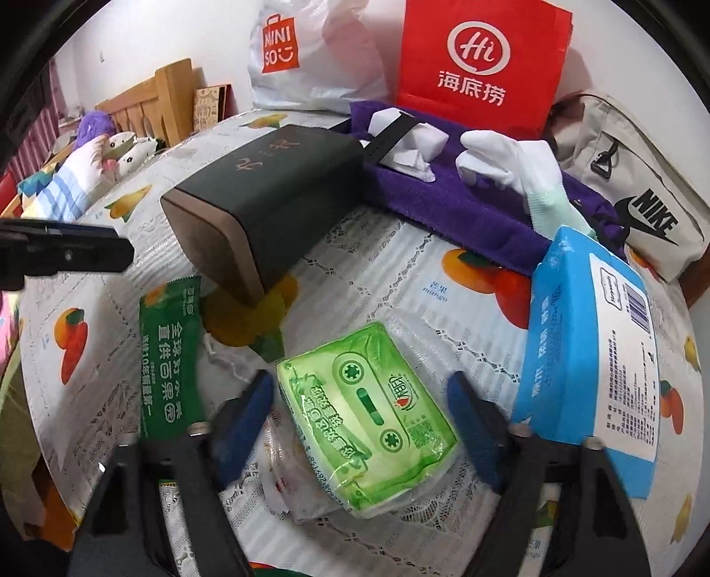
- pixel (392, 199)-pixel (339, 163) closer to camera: Pixel (339, 163).
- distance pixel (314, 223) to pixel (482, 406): 14.1 centimetres.
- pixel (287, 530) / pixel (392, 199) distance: 21.7 centimetres.
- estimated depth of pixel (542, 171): 16.5 centimetres.
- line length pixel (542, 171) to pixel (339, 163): 16.1 centimetres.
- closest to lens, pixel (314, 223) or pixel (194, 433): Pixel (194, 433).
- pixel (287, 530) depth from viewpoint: 8.9 centimetres.
